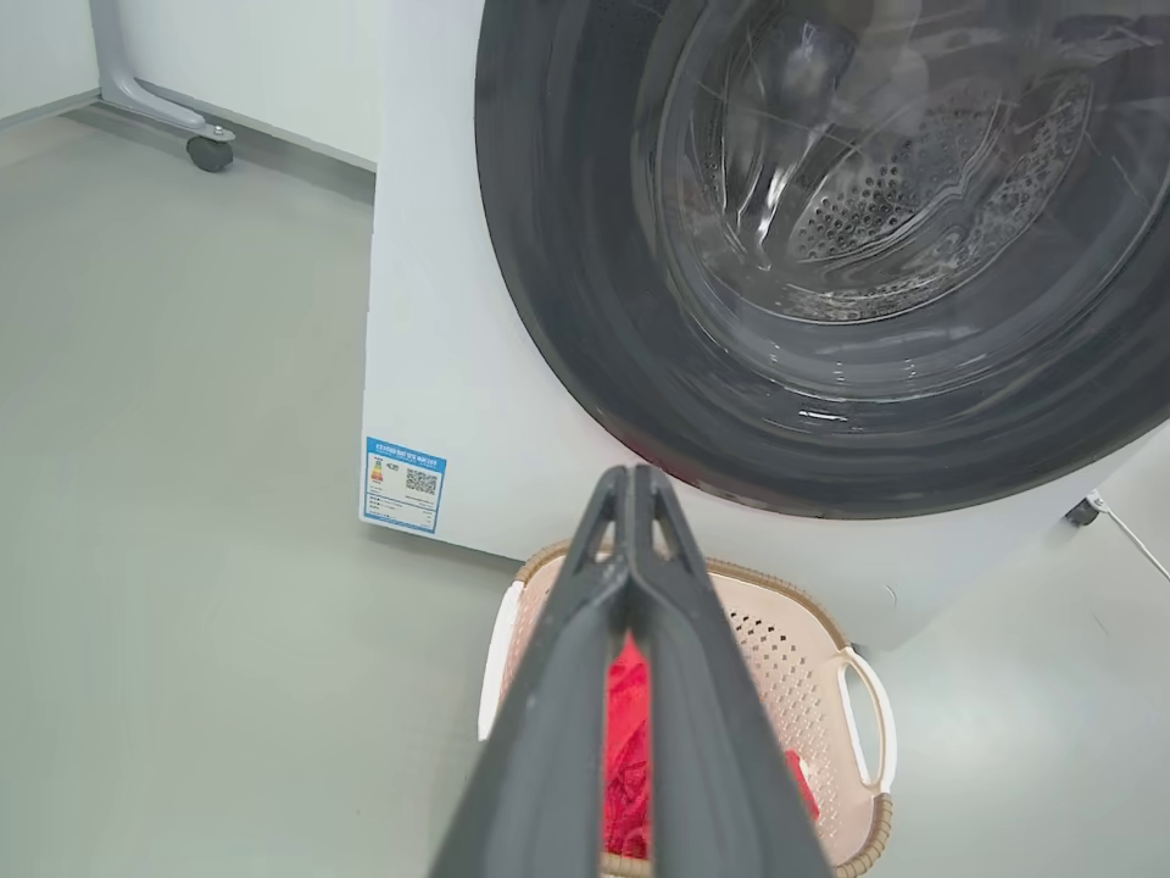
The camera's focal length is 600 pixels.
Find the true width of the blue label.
approximately 3 inches

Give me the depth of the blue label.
approximately 22 inches

